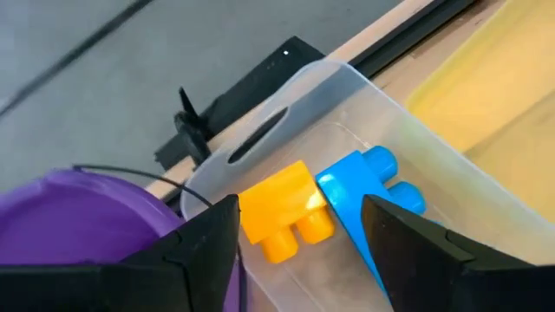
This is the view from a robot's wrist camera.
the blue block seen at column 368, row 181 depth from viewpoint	195mm.
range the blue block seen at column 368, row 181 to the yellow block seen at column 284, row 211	63mm.
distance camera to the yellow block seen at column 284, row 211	201mm.
